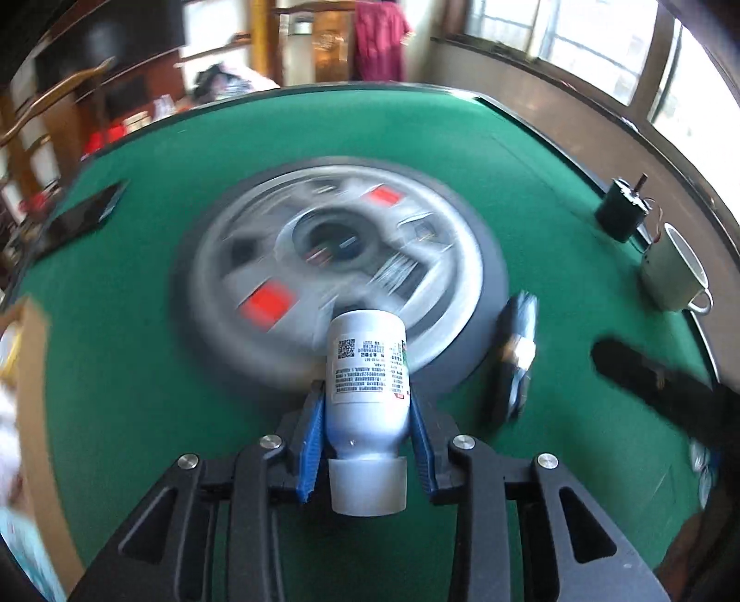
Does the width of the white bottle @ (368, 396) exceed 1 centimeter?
yes
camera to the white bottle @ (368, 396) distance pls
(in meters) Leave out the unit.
0.094
